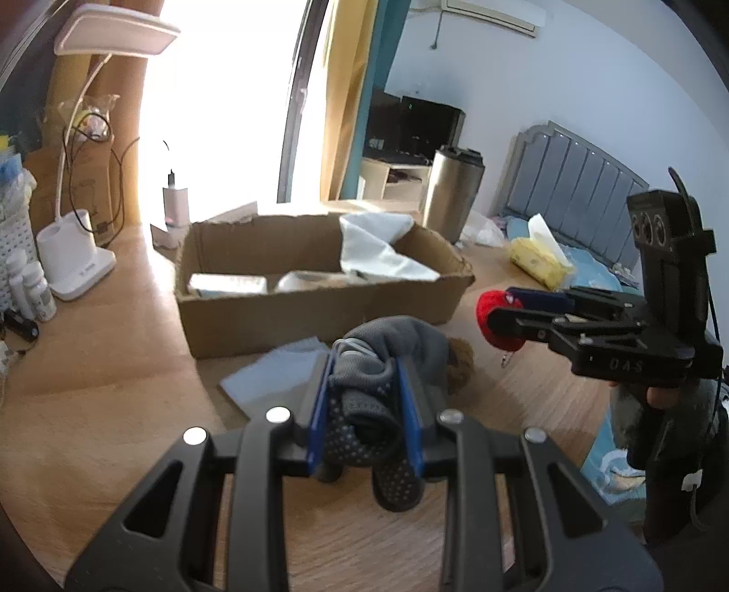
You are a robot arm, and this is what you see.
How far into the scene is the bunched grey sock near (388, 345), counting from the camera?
~12.5 cm
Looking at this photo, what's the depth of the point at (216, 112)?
~86.7 cm
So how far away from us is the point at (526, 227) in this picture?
~158.8 cm
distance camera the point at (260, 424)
~7.3 cm
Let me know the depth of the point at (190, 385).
~17.5 cm
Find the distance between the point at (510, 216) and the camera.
~183.8 cm
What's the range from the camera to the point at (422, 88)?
~169.9 cm
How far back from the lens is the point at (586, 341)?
~10.4 cm
